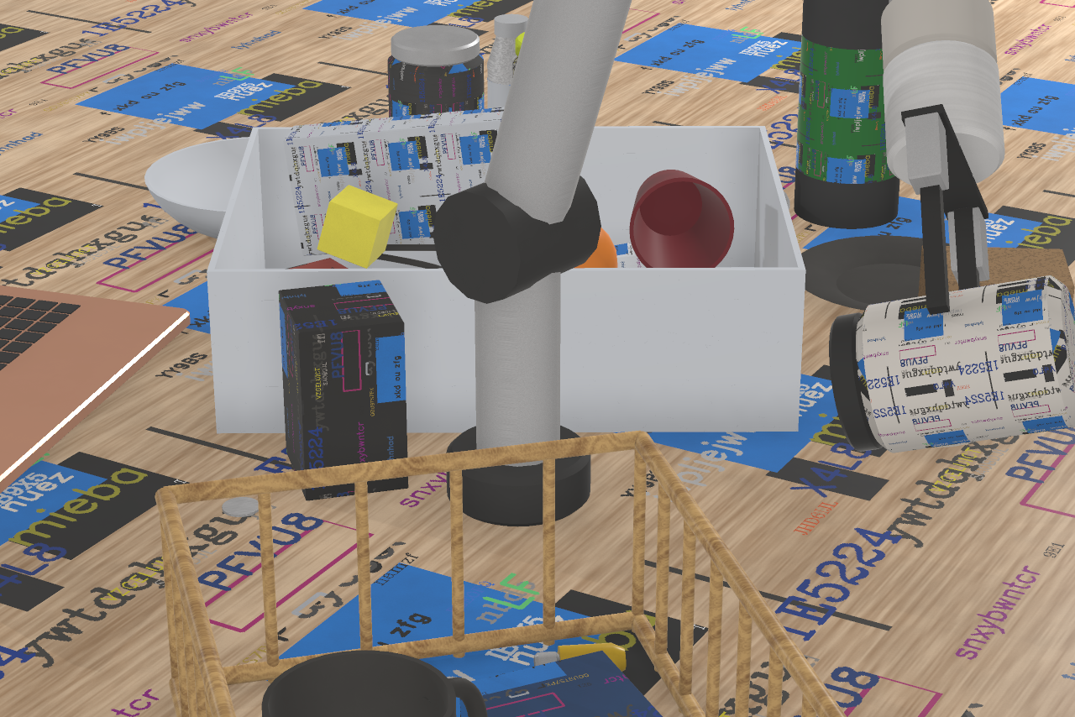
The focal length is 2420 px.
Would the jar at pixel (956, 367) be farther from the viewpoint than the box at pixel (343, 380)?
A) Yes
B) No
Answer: B
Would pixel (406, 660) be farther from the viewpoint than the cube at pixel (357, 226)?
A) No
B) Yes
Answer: A
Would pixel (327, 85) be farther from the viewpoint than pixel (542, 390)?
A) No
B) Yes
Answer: B
